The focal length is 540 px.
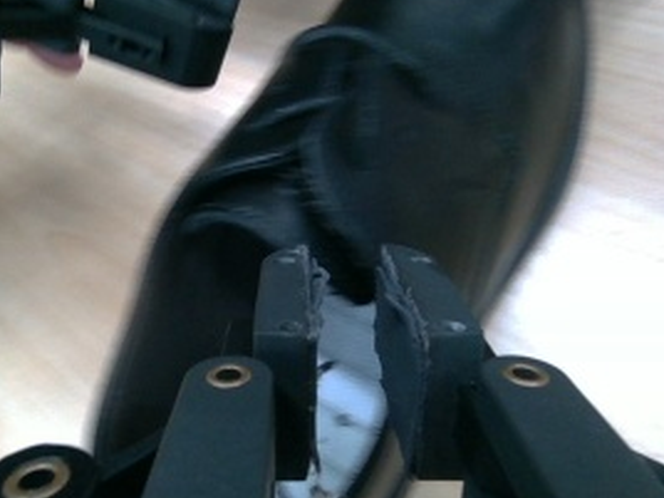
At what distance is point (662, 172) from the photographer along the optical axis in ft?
0.66

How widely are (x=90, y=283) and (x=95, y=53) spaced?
0.13 metres

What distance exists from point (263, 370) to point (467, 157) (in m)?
0.10

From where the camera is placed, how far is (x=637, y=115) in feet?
0.68

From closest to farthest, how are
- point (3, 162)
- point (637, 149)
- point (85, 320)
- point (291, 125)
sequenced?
point (291, 125) → point (637, 149) → point (85, 320) → point (3, 162)

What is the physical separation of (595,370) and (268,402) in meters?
0.16

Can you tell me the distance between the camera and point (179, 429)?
0.06 m

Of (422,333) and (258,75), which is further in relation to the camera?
(258,75)

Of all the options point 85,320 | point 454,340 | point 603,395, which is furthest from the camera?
point 85,320

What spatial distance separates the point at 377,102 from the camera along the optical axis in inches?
5.41

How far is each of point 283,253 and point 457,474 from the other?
45 mm

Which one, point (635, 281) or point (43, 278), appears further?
point (43, 278)

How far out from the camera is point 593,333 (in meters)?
0.19

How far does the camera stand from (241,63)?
0.27 meters

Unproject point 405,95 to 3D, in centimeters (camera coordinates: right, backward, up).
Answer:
(1.9, -14.1, 3.9)

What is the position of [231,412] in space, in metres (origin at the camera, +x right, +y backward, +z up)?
(-0.012, -0.063, -0.019)

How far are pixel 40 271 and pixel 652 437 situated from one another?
0.897 feet

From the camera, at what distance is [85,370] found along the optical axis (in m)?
0.24

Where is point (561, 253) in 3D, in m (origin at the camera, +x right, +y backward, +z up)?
(0.083, -0.201, -0.002)

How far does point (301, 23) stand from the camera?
0.27 metres

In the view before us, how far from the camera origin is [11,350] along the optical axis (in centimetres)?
25.8

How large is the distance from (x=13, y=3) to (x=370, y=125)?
0.323 ft

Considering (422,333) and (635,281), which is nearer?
(422,333)
